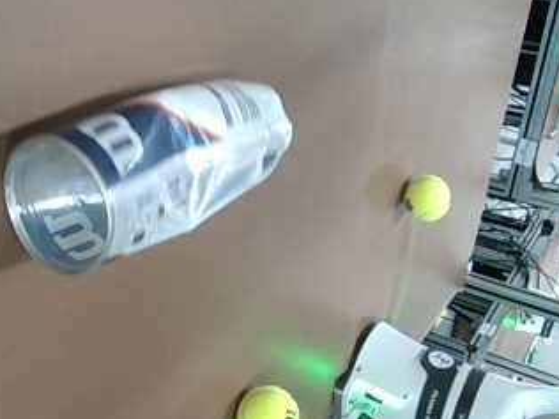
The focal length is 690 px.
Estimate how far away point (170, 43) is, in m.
0.460
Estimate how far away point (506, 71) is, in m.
1.383
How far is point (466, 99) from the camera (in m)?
1.171
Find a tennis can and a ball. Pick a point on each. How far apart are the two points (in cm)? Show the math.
Tennis can: pixel (130, 179), depth: about 38.0 cm
Ball: pixel (268, 409), depth: about 70.3 cm
Difference in the image plane: about 22.4 cm
Depth difference = 70.3 - 38.0 = 32.3 cm
Distance = sqrt(difference in the image plane^2 + depth difference^2) = sqrt(22.4^2 + 32.3^2) = 39.3 cm
